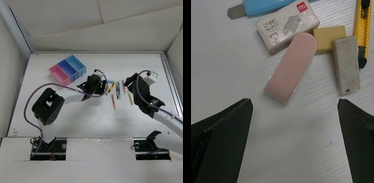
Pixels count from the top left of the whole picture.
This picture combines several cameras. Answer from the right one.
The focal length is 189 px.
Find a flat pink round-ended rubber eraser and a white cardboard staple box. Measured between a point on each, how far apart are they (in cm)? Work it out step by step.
Flat pink round-ended rubber eraser: at (291, 67), depth ≈ 16.3 cm
White cardboard staple box: at (287, 24), depth ≈ 18.0 cm
Offset in the image plane ≈ 4.2 cm
Depth offset = 18.0 - 16.3 = 1.7 cm
Straight-line distance = √(offset in the image plane² + depth offset²) = √(4.2² + 1.7²) = 4.5 cm
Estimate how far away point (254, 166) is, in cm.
18.9
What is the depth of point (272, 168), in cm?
19.1
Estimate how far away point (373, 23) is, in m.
0.201
